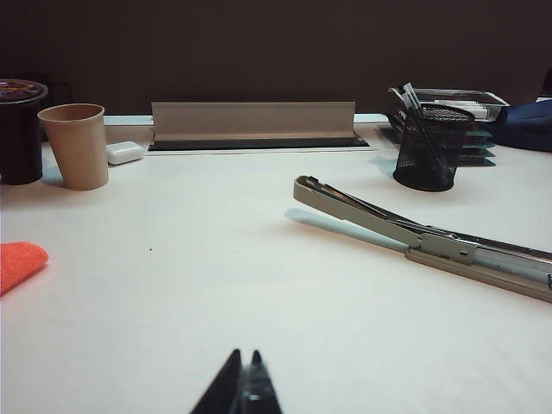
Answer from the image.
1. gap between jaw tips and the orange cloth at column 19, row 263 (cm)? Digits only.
32.7
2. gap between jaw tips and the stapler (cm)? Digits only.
32.7
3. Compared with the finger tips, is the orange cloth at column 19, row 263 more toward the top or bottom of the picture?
top
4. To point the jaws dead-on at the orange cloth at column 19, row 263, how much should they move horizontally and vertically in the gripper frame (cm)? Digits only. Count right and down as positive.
-22.0, 12.7
